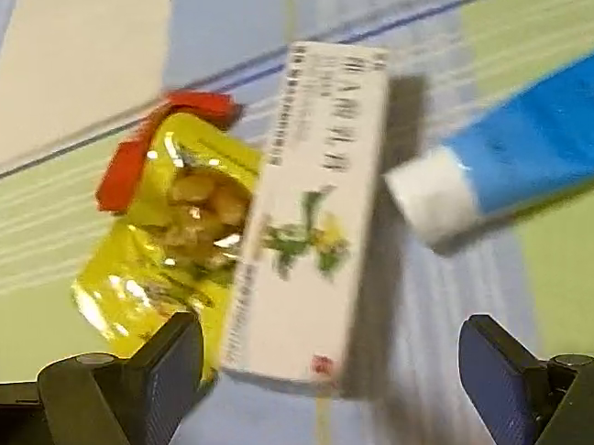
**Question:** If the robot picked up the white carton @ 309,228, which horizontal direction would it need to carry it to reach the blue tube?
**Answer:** right

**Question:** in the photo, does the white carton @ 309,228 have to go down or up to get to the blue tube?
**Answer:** up

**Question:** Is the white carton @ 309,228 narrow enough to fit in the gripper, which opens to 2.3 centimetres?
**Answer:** no

